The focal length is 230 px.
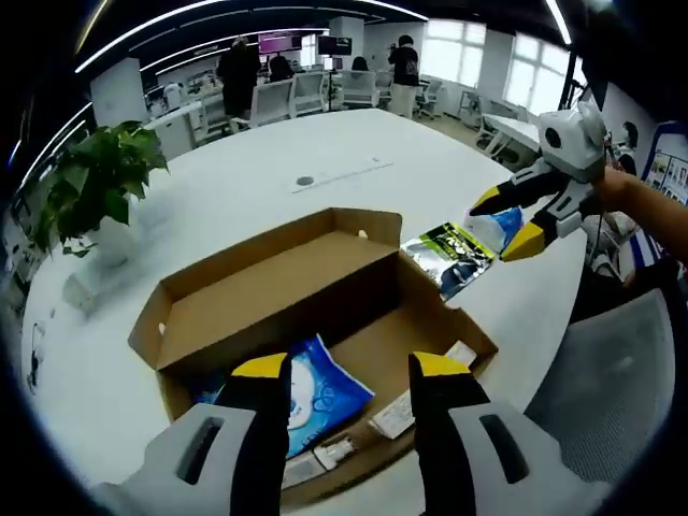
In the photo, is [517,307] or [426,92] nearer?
[517,307]

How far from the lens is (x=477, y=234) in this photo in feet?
1.291

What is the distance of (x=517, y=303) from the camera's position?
0.295 meters

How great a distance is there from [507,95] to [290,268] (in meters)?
5.264

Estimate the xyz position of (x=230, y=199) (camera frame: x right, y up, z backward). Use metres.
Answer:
(-0.273, 0.126, -0.449)

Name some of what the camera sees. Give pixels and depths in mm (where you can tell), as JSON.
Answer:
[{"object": "green-black foil pouch", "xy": [452, 254], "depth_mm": 358}, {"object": "socket strip", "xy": [339, 172], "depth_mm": 525}, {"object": "potted plant", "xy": [97, 194]}, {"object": "open cardboard shoe box", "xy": [269, 296], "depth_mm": 220}, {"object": "blue soft pack", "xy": [314, 393], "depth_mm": 192}]

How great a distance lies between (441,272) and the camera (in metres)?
0.333

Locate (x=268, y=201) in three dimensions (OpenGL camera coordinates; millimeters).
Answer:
(-174, 112, -442)

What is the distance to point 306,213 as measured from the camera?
41.8cm

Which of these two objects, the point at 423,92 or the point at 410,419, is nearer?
the point at 410,419

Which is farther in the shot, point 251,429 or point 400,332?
point 400,332

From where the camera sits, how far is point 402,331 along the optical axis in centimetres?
26.9

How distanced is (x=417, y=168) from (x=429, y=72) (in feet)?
18.007

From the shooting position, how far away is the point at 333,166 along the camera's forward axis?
548 millimetres

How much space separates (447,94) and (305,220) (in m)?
5.495

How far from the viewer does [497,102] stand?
120.91 inches

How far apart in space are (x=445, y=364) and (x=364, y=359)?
17.3 cm

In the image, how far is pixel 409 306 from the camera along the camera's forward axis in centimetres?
26.8
